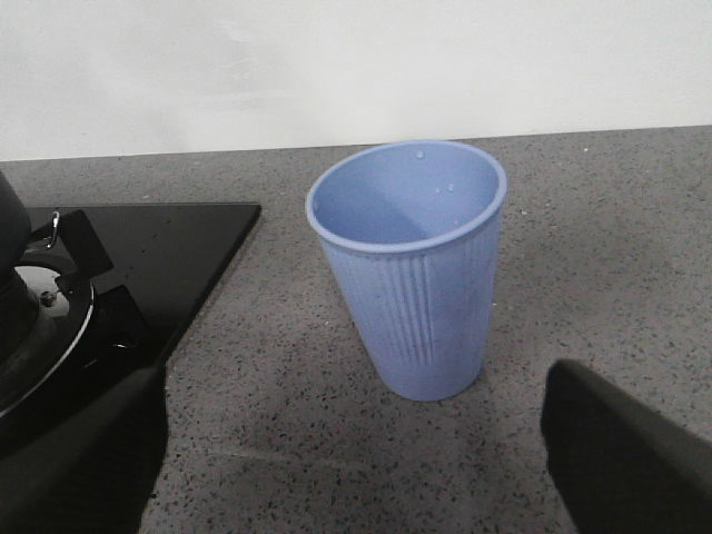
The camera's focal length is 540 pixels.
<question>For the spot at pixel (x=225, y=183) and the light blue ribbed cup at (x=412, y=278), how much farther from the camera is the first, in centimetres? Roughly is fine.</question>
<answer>28</answer>
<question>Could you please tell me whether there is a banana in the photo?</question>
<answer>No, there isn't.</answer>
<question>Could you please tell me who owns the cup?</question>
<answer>I'm afraid the photo can't tell me who owns it.</answer>
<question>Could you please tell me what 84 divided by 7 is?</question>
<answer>84 divided by 7 is 12.</answer>
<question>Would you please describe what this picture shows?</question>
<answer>A light blue ribbed plastic cup stands on a speckled grey countertop near a black surface with a partly visible round, shiny object, in front of a white wall, with dark gripper fingers at the lower edges.</answer>
